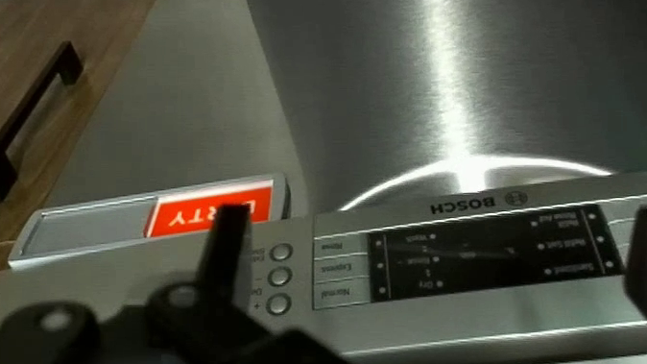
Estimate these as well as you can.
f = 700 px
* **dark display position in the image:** x=498, y=253
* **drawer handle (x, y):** x=22, y=115
